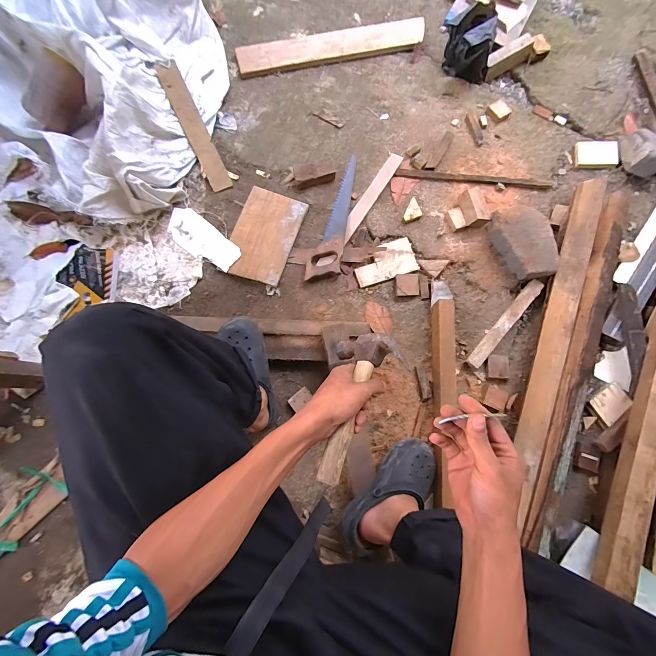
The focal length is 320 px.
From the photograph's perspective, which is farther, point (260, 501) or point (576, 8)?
point (576, 8)

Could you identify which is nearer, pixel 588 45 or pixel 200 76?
pixel 200 76

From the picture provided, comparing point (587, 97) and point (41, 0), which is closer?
point (41, 0)

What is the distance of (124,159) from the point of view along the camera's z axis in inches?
30.98

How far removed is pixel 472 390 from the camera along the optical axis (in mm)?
810

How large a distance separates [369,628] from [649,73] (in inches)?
65.60

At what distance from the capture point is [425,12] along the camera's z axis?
3.590 feet

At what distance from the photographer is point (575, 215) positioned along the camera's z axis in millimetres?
874

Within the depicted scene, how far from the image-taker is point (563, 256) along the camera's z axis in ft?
2.806

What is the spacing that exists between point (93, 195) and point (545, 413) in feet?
4.121

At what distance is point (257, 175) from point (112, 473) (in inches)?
34.25

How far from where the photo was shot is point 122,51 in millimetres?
948

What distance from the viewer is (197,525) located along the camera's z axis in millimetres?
318

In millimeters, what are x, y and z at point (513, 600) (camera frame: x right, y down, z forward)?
(176, 258, 300)

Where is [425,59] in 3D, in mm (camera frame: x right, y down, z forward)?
(321, -886, 1048)

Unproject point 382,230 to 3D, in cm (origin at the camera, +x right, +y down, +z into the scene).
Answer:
(15.5, -27.9, 90.9)

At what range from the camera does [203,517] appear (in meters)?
0.322

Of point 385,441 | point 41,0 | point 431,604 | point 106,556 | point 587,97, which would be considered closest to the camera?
point 106,556

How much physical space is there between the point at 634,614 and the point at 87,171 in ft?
4.214

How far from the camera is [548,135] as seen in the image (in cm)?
99.1

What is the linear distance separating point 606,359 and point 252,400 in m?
0.927

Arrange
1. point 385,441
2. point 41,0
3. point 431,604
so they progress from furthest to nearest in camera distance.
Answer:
point 41,0
point 385,441
point 431,604

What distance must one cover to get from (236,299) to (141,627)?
0.706m
